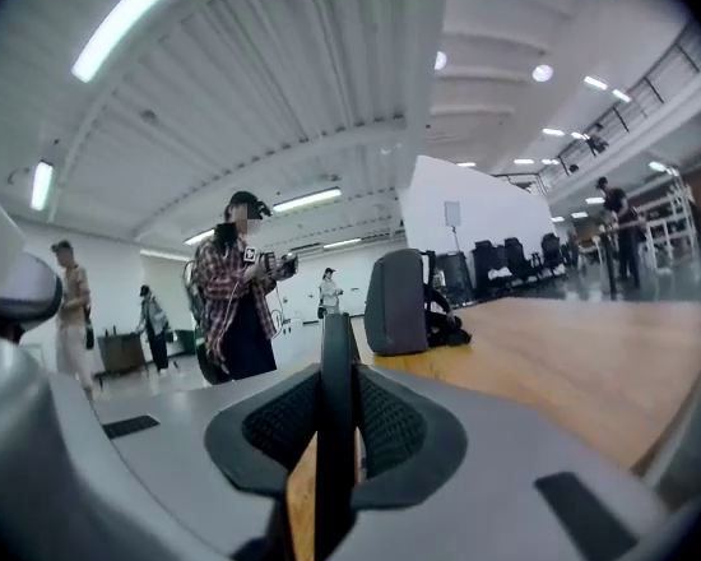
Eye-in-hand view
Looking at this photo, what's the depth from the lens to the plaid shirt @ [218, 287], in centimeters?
It's about 80.7 centimeters away.
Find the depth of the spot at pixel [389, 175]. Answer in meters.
I'd say 3.244 meters.
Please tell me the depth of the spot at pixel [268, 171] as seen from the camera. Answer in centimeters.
It's roughly 228.4 centimeters from the lens.
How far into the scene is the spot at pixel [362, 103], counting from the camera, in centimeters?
It's about 168.7 centimeters away.
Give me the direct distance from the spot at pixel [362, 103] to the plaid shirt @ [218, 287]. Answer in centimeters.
Straight line: 235.0 centimeters.
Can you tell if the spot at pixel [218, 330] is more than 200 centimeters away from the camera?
no
